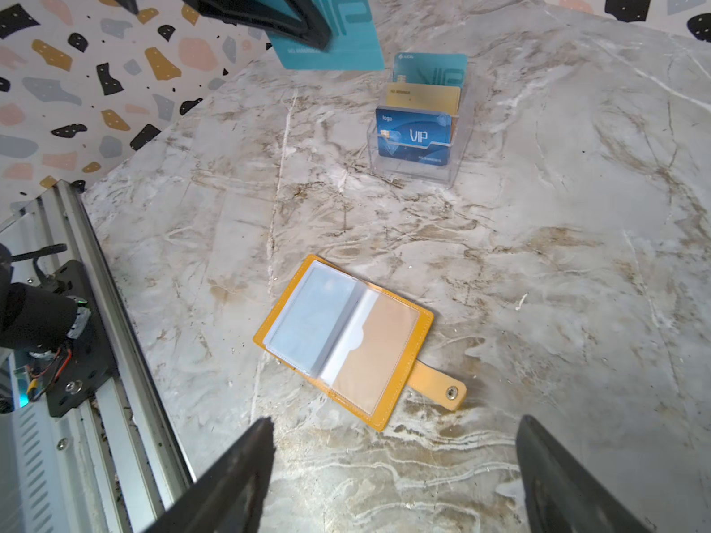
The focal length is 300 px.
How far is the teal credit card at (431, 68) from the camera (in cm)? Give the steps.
Actual size: about 8.5 cm
Endpoints: (394, 65), (465, 71)
Size in pixels = sqrt((465 - 394)^2 + (71 - 65)^2) = 71 px
Depth = focal length * actual size / size in pixels = 300 * 8.5 / 71 = 35.9 cm
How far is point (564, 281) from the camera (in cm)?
27.5
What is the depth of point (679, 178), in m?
0.294
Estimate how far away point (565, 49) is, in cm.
40.4
